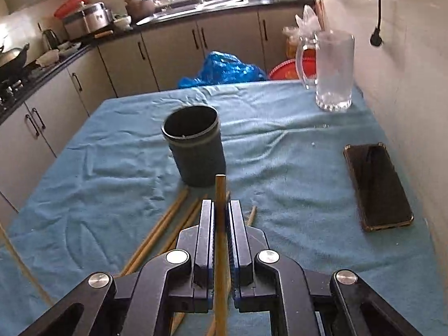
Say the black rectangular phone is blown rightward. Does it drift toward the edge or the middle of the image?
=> the edge
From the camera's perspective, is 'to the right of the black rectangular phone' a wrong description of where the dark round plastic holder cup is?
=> yes
